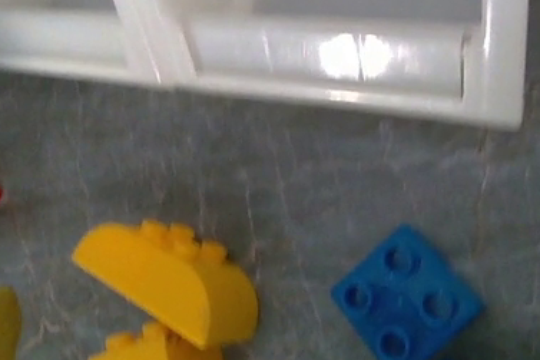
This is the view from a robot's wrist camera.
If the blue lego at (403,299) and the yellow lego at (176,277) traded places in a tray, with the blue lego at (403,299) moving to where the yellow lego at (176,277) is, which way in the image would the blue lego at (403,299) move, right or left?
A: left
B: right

A

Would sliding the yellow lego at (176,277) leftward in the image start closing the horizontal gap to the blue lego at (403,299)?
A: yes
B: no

B

